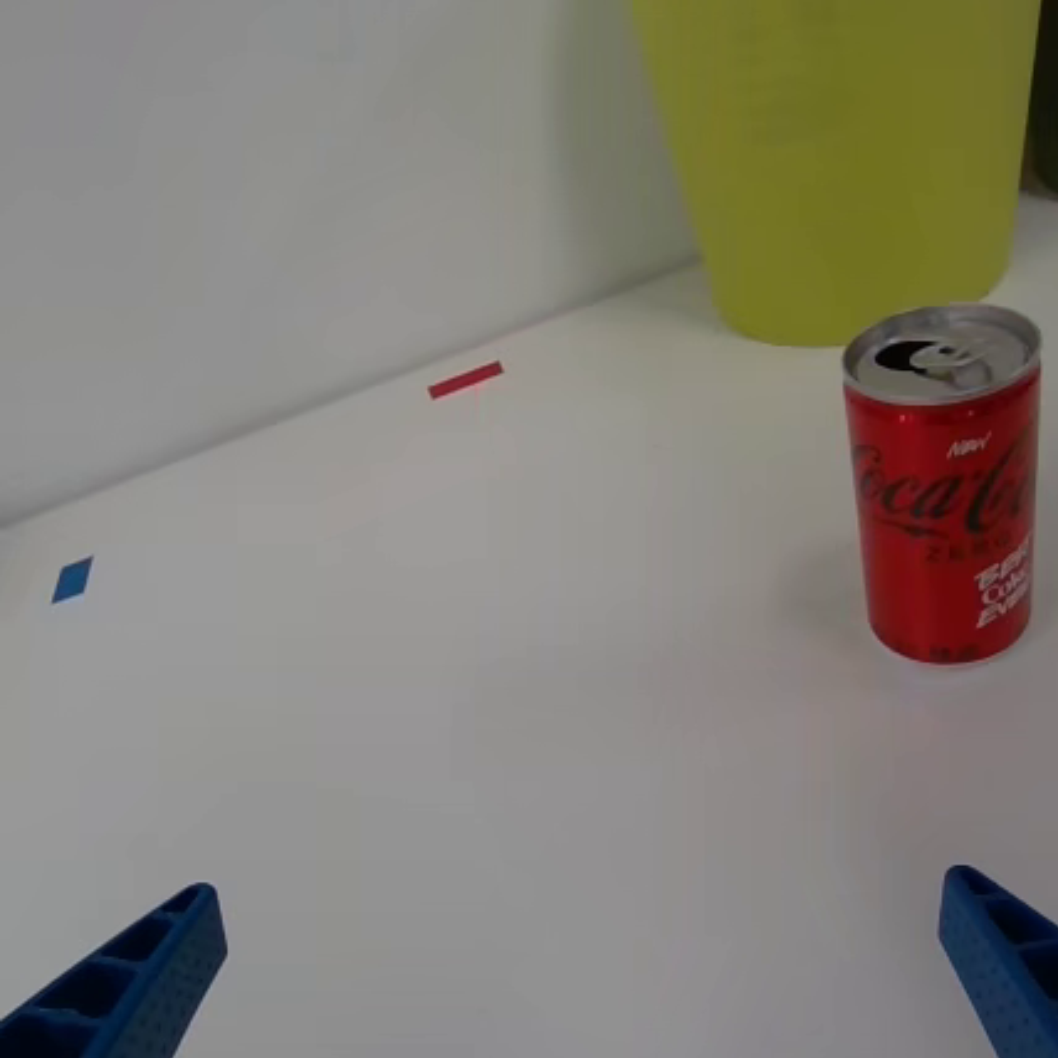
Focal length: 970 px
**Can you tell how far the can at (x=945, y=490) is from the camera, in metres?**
The can at (x=945, y=490) sits about 0.266 metres away.

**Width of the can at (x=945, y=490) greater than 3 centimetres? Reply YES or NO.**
YES

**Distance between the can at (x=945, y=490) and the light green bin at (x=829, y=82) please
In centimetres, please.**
23.1 centimetres

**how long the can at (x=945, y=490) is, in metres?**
It measures roughly 0.109 metres.

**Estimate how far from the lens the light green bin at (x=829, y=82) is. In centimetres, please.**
Close to 40.0 centimetres.

